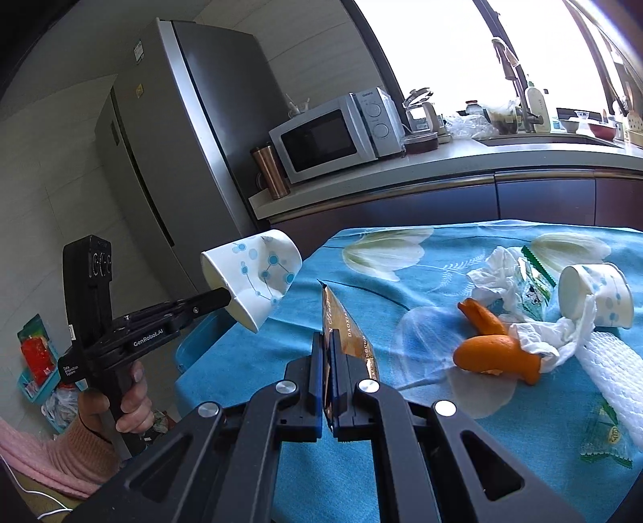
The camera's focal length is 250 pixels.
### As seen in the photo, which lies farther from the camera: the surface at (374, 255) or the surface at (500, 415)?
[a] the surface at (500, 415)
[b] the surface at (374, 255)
b

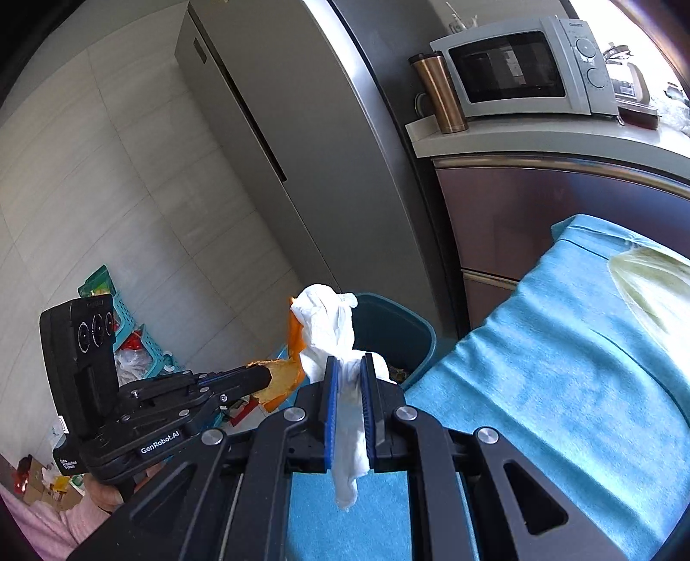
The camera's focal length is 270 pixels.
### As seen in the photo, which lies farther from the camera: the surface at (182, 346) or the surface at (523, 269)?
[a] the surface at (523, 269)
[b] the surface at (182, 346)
b

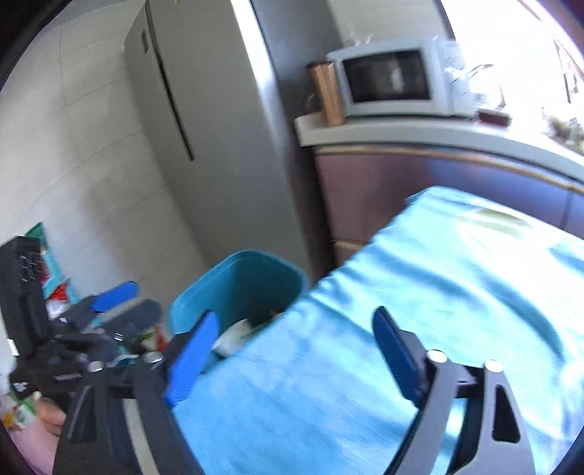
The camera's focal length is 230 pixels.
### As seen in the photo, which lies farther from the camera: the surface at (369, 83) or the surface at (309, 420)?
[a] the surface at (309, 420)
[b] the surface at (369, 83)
b

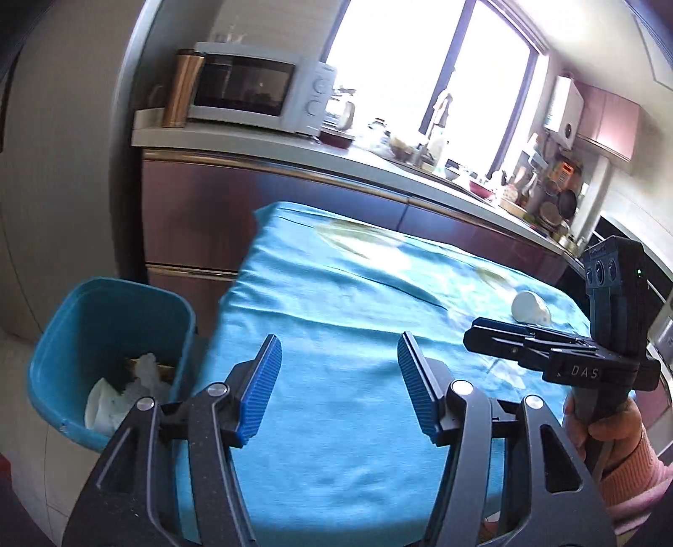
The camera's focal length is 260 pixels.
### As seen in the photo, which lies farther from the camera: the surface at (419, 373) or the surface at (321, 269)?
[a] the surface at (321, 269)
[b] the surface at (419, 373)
a

